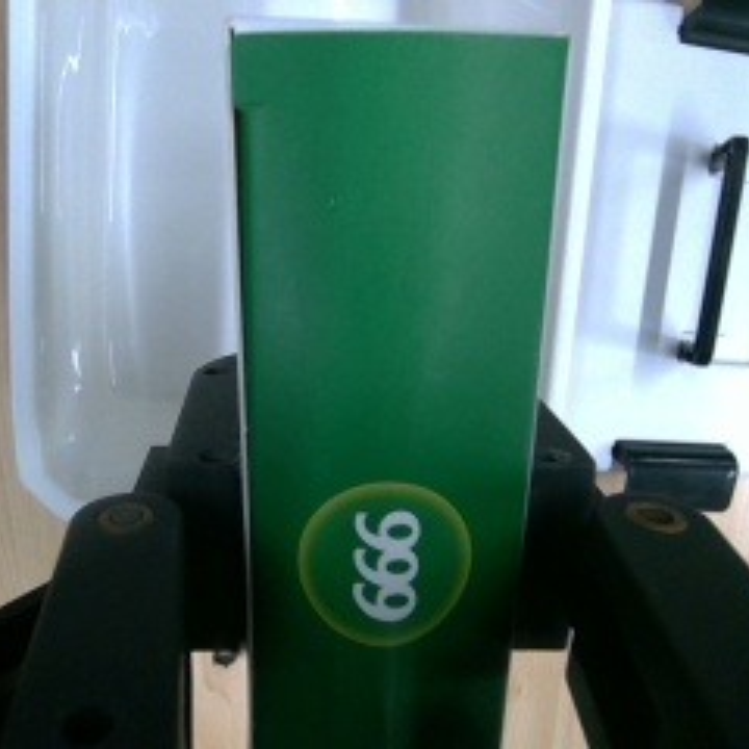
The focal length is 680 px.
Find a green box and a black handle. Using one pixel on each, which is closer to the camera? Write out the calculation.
Green box: pixel (401, 123), depth: about 5.9 cm
Black handle: pixel (731, 154), depth: about 29.7 cm
Depths: 5.9 < 29.7
Closer to the camera: green box
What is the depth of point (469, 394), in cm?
6.7
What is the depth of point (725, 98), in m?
0.327
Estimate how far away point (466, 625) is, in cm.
7.4
